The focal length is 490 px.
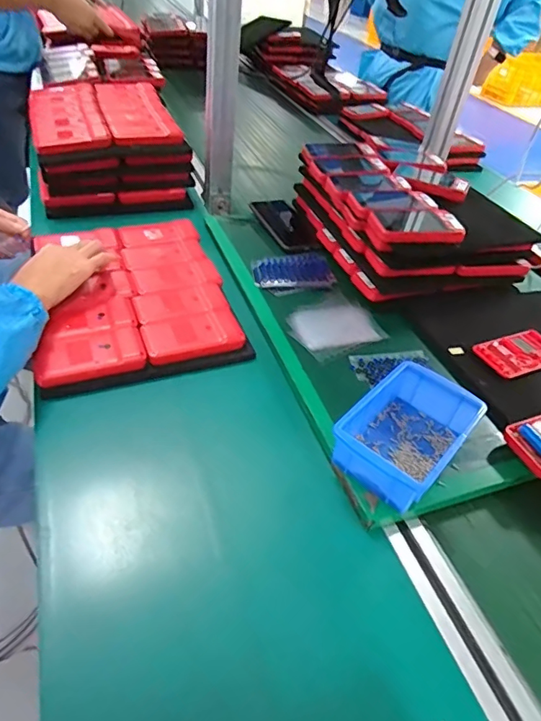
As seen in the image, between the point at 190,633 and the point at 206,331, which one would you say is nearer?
the point at 190,633

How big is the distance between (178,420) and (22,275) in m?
0.265

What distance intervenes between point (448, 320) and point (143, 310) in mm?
416

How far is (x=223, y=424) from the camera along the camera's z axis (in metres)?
0.556

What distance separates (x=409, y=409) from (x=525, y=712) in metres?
0.278

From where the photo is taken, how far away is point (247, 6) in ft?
6.380

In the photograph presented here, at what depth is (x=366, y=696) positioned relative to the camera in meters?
0.394

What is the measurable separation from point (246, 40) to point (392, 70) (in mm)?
566

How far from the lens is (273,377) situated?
0.587 m

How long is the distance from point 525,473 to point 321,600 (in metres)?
0.246

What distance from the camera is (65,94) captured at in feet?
3.119

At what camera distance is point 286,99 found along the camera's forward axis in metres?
1.524

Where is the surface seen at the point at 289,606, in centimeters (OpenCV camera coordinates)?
(1.7, 22.2, 44.1)

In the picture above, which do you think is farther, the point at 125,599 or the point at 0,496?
the point at 0,496

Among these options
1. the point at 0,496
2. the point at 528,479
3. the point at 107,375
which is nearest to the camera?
the point at 528,479

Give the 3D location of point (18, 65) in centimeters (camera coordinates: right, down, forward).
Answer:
(-57.2, -67.0, 110.8)

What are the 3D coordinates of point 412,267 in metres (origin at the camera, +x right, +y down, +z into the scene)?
(0.200, -0.130, 0.685)

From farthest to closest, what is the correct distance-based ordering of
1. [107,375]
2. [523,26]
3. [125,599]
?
[523,26], [107,375], [125,599]

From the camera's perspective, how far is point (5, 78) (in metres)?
1.081

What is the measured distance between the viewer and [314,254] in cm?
78.7

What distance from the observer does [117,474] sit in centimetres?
49.0

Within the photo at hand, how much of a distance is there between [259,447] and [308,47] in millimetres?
1650

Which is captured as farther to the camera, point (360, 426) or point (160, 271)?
point (160, 271)
